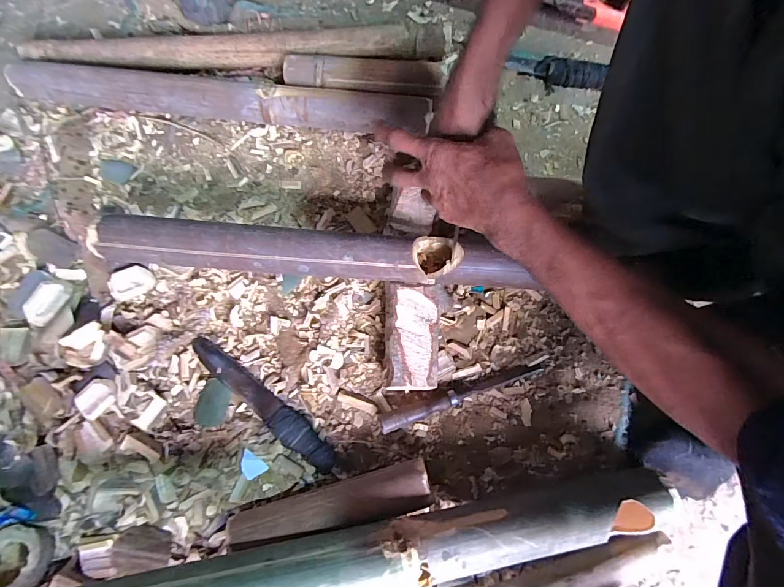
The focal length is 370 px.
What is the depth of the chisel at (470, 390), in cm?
51.1
